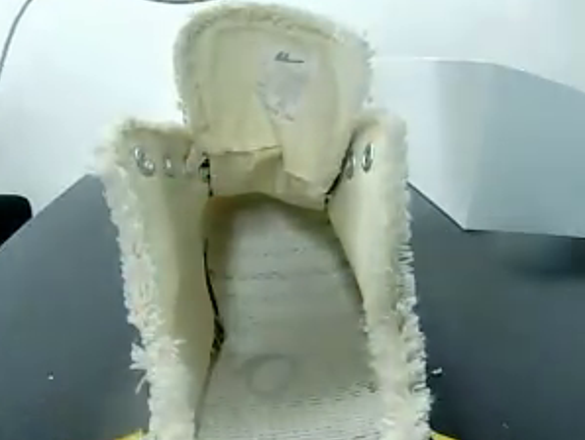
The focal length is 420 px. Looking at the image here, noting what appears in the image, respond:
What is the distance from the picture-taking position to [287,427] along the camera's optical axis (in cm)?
12.0

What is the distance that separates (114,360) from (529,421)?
0.591 feet

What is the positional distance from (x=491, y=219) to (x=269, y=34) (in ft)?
0.840

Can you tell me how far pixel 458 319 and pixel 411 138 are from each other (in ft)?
0.913

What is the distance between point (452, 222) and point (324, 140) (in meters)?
0.218

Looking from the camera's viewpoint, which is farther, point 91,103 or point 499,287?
point 91,103

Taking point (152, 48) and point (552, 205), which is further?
point (152, 48)

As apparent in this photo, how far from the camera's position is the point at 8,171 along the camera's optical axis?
148.3 cm

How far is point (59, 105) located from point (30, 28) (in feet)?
1.179

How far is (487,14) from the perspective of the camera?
1311 millimetres

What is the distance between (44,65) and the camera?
1329 mm

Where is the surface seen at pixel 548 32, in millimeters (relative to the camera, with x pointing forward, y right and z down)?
(1311, 1002, -807)

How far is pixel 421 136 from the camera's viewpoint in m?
0.412

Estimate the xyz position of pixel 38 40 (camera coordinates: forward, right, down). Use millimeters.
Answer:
(1282, -961, -748)

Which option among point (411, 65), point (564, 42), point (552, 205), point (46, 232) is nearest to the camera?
point (46, 232)

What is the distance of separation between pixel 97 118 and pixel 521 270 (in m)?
1.540

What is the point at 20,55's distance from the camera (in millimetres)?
1295

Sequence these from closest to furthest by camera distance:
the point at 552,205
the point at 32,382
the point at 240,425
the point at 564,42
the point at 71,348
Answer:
the point at 240,425 → the point at 32,382 → the point at 71,348 → the point at 552,205 → the point at 564,42

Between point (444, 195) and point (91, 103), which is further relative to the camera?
point (91, 103)

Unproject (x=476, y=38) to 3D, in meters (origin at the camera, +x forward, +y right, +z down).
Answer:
(1.352, 0.675, -0.715)

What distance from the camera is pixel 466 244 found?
0.303 meters

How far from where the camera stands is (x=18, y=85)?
1346mm

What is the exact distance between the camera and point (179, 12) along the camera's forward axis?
1308mm
